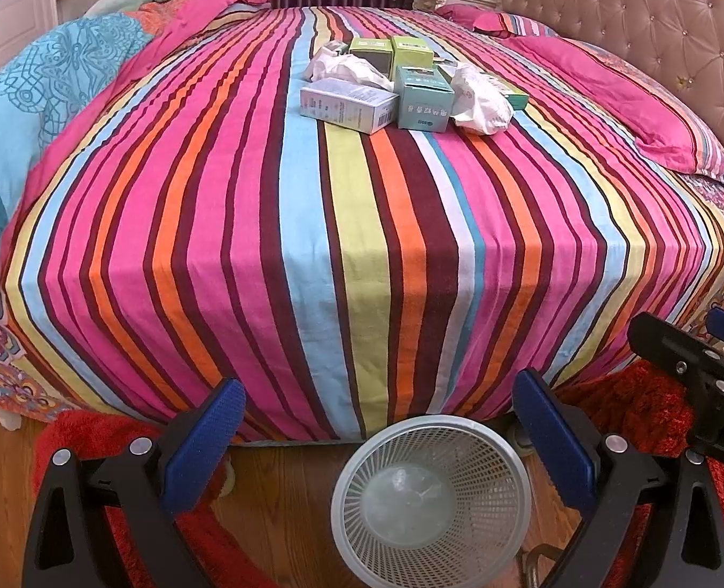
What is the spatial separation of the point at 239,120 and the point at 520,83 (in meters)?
0.489

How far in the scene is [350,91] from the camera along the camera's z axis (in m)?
0.264

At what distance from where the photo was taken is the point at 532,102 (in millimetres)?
392

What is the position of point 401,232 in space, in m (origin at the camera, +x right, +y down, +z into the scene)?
(0.026, -0.041, 0.217)

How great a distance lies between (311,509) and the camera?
1.625ft

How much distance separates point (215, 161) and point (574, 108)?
56.2 centimetres

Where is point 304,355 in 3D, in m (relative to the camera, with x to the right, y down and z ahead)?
(-0.045, 0.048, 0.251)

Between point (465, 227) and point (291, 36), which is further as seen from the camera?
point (291, 36)

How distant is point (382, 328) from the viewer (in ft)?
0.810

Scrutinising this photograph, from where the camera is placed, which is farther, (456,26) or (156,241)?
(456,26)

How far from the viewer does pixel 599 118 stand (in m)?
0.411

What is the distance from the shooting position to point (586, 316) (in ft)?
0.926

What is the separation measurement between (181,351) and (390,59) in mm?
397

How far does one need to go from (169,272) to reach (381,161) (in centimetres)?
18.0

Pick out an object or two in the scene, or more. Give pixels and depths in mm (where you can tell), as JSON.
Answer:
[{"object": "pink pillow", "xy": [614, 86], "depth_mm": 464}, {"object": "teal box", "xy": [425, 98], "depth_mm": 257}, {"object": "white box", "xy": [349, 103], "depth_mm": 257}, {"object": "bed", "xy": [325, 241], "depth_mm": 210}, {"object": "white mesh basket", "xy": [512, 454]}]

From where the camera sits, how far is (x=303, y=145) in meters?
0.258

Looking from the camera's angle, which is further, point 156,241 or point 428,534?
point 428,534

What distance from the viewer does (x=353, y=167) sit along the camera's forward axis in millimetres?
242
